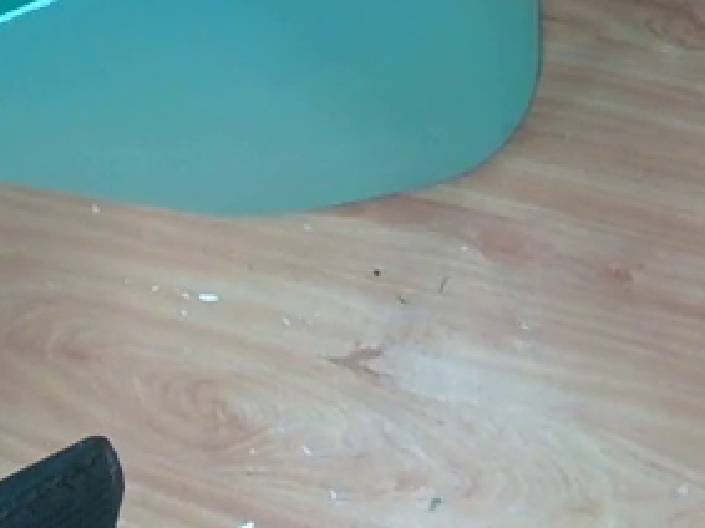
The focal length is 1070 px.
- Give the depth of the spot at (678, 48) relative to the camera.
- about 40.3 centimeters
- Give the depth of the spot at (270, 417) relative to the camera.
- about 45.4 centimeters
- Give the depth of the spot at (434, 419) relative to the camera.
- about 42.7 centimeters
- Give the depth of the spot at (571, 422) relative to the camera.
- about 40.5 centimeters
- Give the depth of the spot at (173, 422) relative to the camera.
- about 47.1 centimeters
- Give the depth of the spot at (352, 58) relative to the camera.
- about 29.1 centimeters
